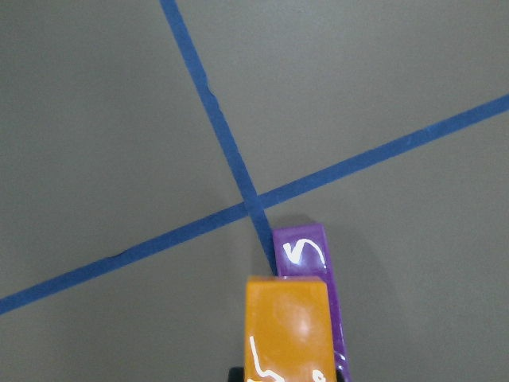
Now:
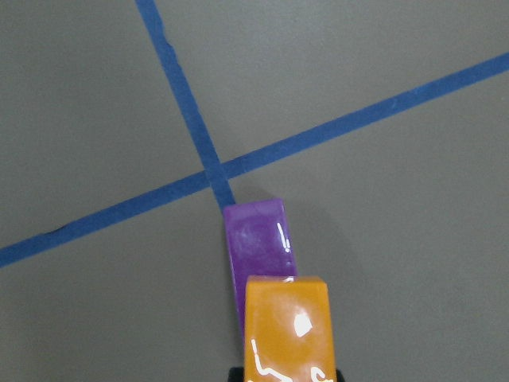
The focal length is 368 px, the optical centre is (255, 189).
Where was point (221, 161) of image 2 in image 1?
[258, 194]
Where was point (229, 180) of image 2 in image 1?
[265, 209]
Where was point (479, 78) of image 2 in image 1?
[484, 116]
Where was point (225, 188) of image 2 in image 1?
[262, 216]
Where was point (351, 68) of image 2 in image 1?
[370, 110]
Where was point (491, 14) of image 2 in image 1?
[494, 60]
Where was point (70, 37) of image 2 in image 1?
[128, 90]
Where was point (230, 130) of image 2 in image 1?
[265, 167]
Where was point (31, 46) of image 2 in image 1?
[95, 98]
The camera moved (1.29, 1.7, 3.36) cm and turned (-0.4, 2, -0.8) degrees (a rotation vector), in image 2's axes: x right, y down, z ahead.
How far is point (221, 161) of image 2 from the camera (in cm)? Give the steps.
In image 1: (258, 194)
Lens distortion: small
With the camera's turn undone = (258, 194) rotated by (0.4, -2, 0.8) degrees = (245, 191)
Shift in y = 191 - 161 = 30 px
Pixels from centre = 191 - 189 = 2 px
Depth = (focal length × move down - pixels from centre × move ahead) / shift = (368 × 1.7 - 2 × 3.36) / 30 = (625.6 - 6.72) / 30 = 618.88 / 30 = 20.6 cm
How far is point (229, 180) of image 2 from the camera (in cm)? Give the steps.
In image 1: (265, 209)
Lens distortion: small
With the camera's turn undone = (265, 209) rotated by (0.4, -2, 0.8) degrees = (252, 206)
Shift in y = 206 - 180 = 26 px
Pixels from centre = 206 - 189 = 17 px
Depth = (focal length × move down - pixels from centre × move ahead) / shift = (368 × 1.7 - 17 × 3.36) / 26 = (625.6 - 57.12) / 26 = 568.48 / 26 = 21.9 cm
